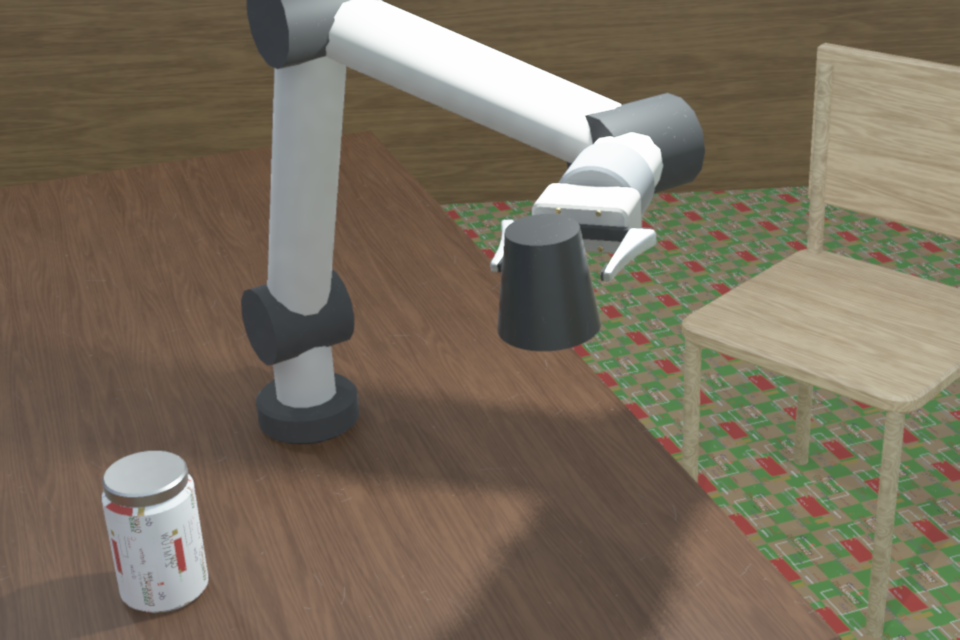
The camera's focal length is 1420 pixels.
1. How long is the jar located at (154, 531) from one end to the other, in cm? Tell me briefly.
Best guess, 14.6 centimeters.
2. Estimate how far the cup located at (546, 285) lies from the jar located at (154, 531) in the physical scene. (in cm) Tell me briefly.
Somewhere around 45.1 centimeters.
3. How much jaw opening does the cup located at (546, 285) require, in cm? Tell me briefly.
6.7 centimeters
4. Give me the width of the jar located at (154, 531), please. (in cm) Tell me briefly.
Approximately 8.0 centimeters.
